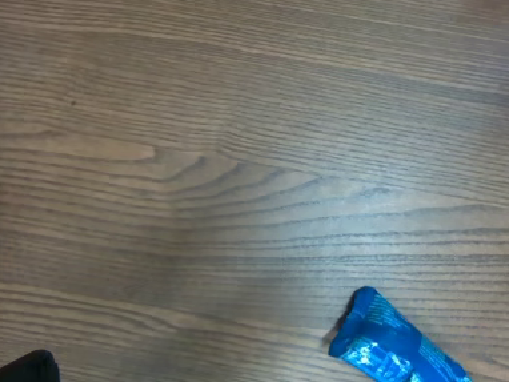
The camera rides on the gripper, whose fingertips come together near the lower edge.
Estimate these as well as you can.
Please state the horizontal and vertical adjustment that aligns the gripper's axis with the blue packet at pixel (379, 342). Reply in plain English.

The gripper should go 69 millimeters to the right and 139 millimeters down.

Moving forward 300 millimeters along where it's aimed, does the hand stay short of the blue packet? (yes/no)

No

